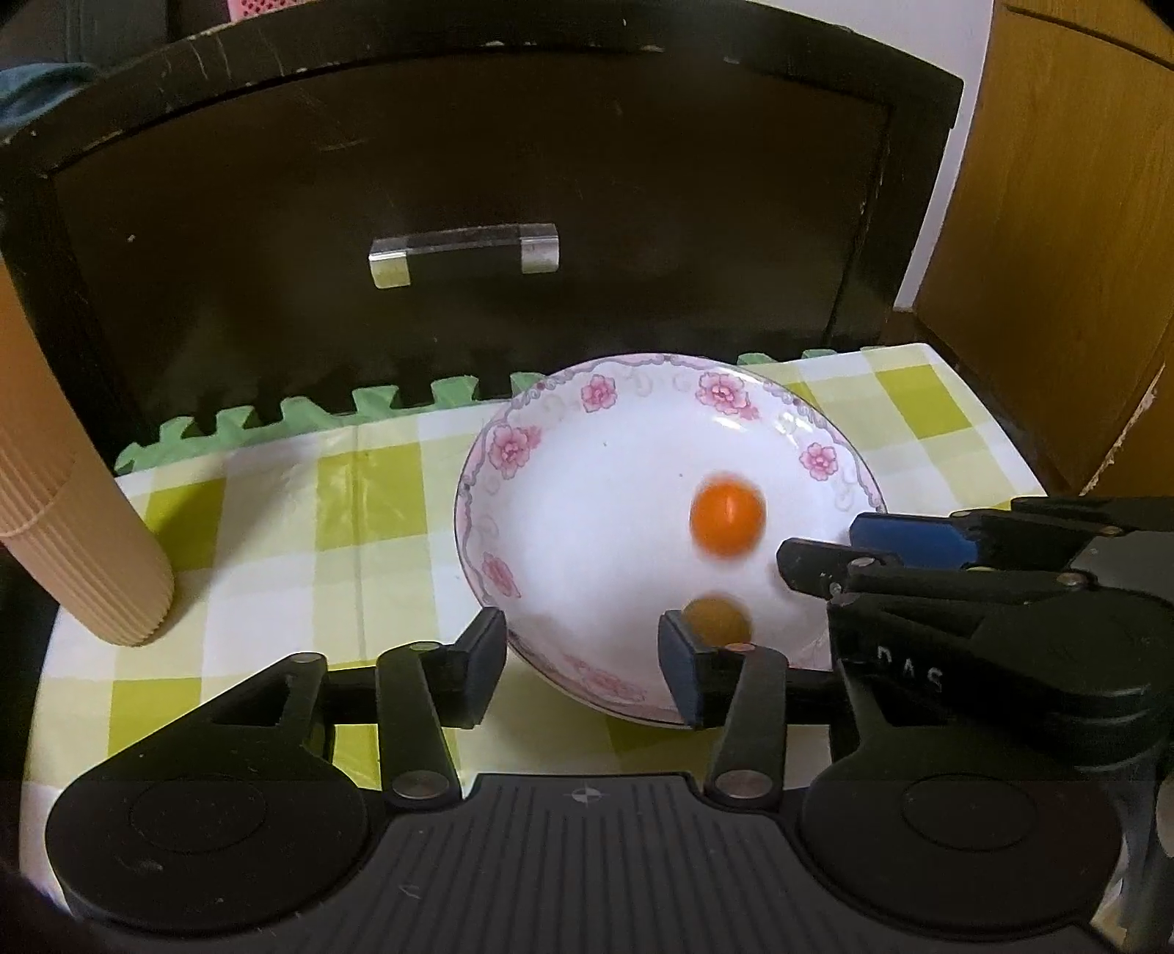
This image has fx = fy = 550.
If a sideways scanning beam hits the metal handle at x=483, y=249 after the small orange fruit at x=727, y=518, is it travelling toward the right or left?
Left.
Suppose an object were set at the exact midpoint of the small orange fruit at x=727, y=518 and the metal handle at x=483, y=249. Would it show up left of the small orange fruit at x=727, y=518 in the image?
Yes.
